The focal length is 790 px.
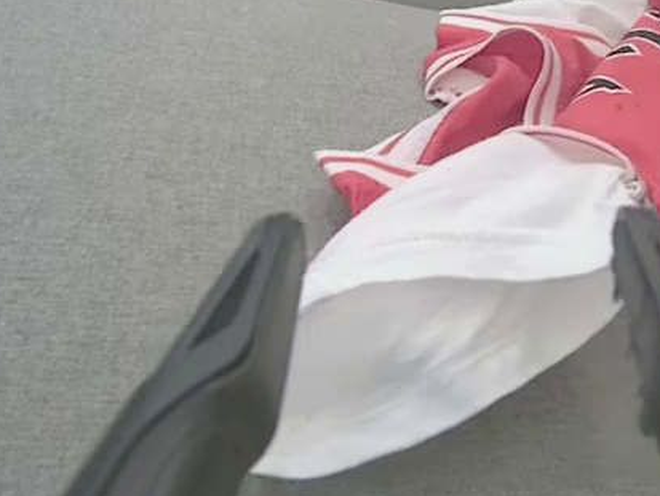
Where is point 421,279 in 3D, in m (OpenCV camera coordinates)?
(0.021, 0.008, 0.188)

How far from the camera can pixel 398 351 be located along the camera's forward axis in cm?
18.6

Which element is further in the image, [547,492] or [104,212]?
[104,212]

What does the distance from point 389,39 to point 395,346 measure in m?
0.234

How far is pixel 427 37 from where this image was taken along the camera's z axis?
0.394 meters

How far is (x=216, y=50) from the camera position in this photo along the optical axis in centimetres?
34.5

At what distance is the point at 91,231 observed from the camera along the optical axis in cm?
25.0

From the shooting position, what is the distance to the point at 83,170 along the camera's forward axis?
0.888ft

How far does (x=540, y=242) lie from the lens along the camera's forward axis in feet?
0.673

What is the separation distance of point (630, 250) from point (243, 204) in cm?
18.8

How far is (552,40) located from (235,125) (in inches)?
5.53

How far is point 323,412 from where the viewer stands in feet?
0.616

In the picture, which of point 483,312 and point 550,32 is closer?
point 483,312

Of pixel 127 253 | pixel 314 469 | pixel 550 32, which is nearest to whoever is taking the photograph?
pixel 314 469

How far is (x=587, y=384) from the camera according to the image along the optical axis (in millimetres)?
237

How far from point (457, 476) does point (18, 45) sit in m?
0.237

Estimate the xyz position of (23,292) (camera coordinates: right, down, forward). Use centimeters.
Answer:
(-8.3, 1.1, 23.0)

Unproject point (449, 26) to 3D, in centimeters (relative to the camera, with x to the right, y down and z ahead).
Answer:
(5.5, -10.4, 36.1)

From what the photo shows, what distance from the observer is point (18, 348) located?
0.217 meters

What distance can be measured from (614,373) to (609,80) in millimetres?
135

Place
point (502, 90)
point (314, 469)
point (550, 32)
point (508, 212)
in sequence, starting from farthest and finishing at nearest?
point (550, 32) → point (502, 90) → point (508, 212) → point (314, 469)

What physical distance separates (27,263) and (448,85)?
0.613ft

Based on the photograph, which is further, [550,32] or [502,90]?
[550,32]
